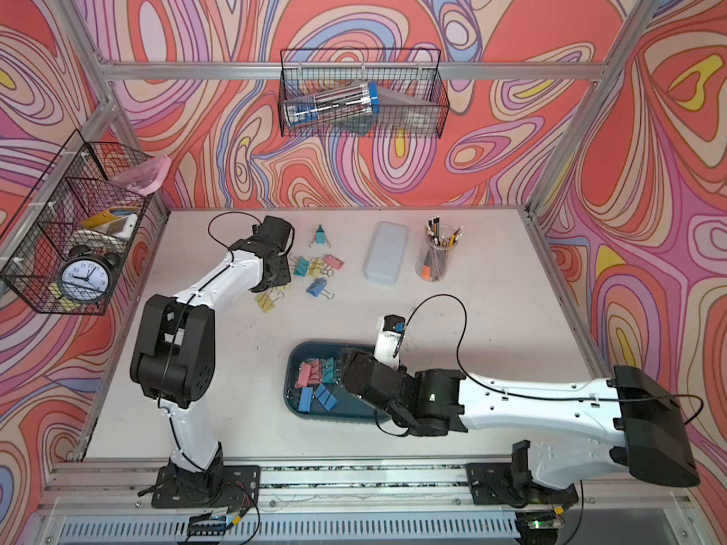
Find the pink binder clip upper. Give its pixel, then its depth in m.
(336, 264), 1.079 m
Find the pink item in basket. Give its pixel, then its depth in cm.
(145, 177), 78.6 cm
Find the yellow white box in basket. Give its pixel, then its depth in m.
(121, 223), 0.748 m
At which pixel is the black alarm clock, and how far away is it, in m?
(85, 278), 0.686 m
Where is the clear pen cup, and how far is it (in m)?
(438, 241), 0.933 m
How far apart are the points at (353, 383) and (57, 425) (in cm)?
64.9
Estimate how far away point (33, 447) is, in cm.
72.1
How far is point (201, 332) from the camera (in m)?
0.489
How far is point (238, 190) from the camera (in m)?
1.210
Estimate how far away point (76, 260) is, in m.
0.679
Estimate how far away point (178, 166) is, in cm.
113.7
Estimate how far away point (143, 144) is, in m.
1.066
